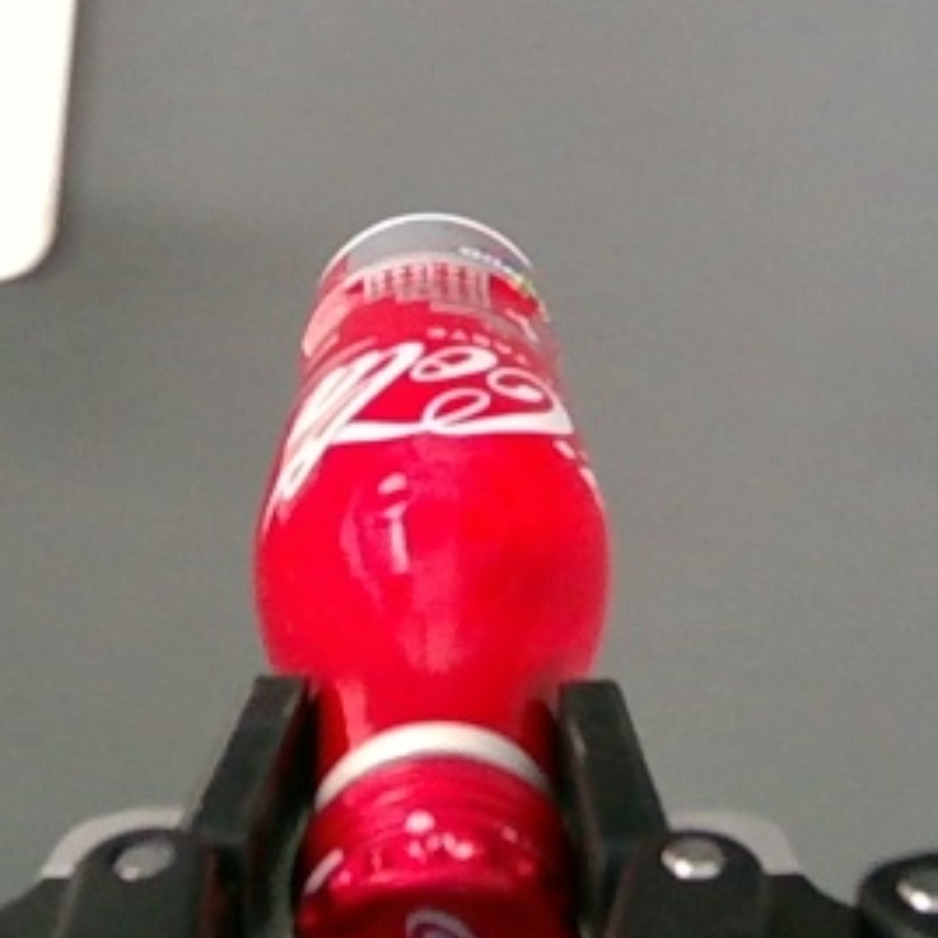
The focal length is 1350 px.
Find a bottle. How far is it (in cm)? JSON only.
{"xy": [432, 530], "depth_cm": 16.6}
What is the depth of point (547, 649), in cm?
16.2
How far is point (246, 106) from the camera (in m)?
0.618
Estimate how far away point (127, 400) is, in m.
0.658
